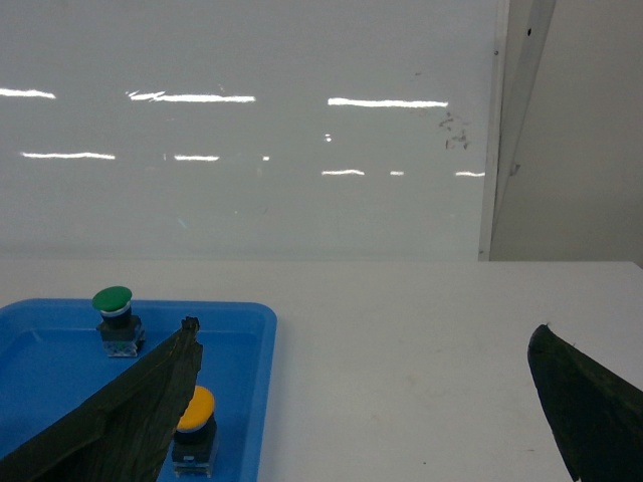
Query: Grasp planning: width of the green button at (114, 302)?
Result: 38 millimeters
